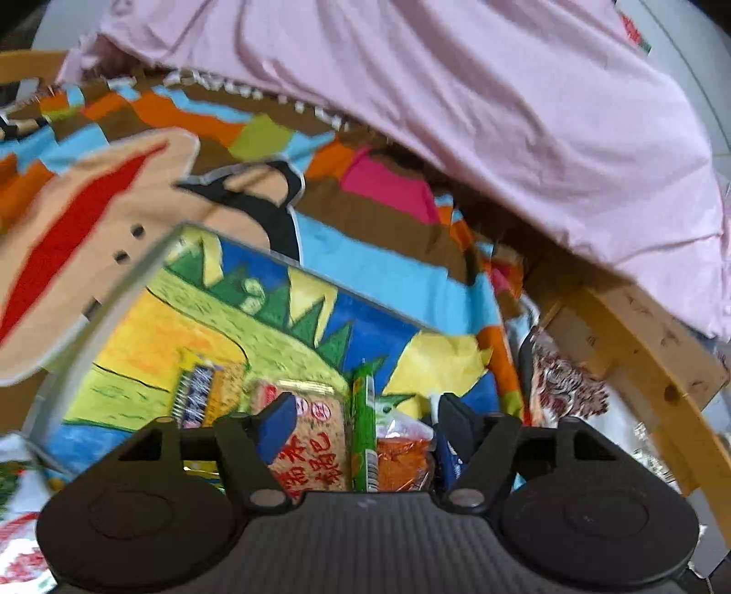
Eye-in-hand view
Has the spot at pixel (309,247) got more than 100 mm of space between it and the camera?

Yep.

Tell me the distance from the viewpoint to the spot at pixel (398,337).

It's about 358 mm away.

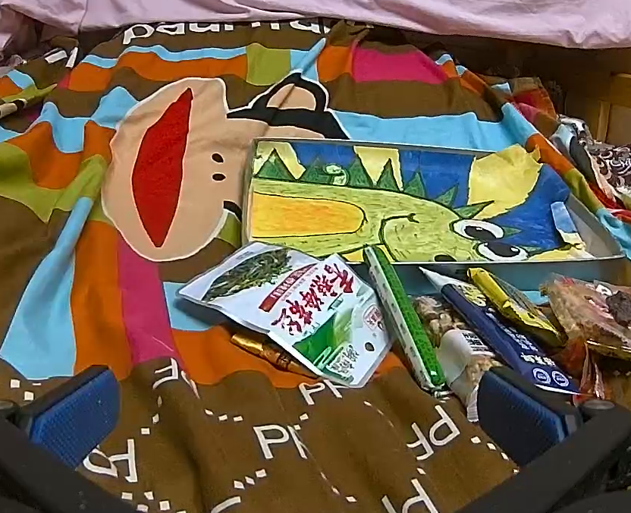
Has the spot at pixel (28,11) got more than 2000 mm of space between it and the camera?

Nope.

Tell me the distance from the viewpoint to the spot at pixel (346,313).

It's about 385 mm away.

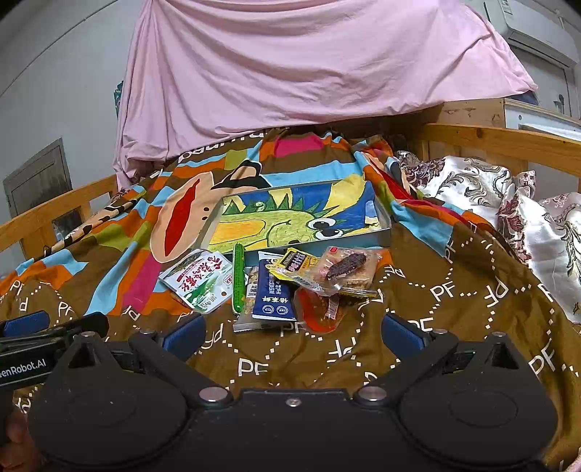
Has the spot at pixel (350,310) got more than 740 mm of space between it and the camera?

Nope.

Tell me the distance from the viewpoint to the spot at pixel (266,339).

It's about 283 mm away.

